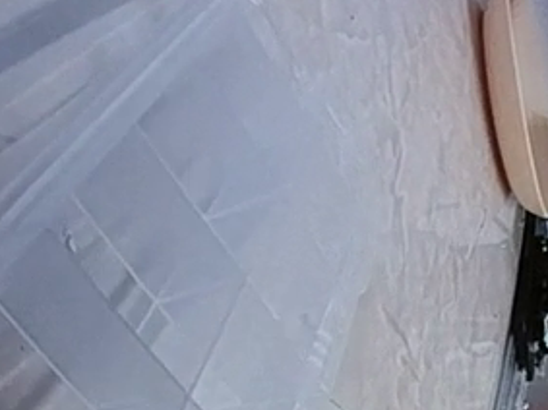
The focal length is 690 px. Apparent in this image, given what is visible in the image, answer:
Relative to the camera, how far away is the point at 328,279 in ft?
0.70

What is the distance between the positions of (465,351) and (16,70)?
0.31 meters

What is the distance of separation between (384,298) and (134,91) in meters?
0.15

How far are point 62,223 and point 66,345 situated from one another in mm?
22

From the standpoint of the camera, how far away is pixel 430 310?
0.31 metres

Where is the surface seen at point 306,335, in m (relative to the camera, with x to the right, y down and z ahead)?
(0.010, 0.038, 0.199)

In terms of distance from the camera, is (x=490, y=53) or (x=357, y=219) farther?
(x=490, y=53)

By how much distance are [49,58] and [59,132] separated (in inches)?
0.54

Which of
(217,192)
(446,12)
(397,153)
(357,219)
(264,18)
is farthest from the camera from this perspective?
(446,12)

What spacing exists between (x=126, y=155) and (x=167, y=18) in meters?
0.04

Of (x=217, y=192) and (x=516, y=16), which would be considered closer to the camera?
(x=217, y=192)

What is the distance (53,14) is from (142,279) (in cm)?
5.6

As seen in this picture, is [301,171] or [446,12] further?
[446,12]

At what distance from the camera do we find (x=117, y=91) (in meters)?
0.13

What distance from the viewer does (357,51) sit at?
25.5cm

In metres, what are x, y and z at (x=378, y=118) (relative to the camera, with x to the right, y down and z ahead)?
(0.042, -0.034, 0.269)

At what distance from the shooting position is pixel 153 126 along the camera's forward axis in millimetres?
144

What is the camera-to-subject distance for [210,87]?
16.4 centimetres

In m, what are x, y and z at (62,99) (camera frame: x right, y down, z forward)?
(-0.039, -0.019, 0.120)

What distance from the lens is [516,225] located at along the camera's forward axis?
0.55 m

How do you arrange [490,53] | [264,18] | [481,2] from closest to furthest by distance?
[264,18] → [490,53] → [481,2]

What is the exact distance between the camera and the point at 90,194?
0.13 metres

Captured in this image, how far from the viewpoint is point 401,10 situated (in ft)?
1.03
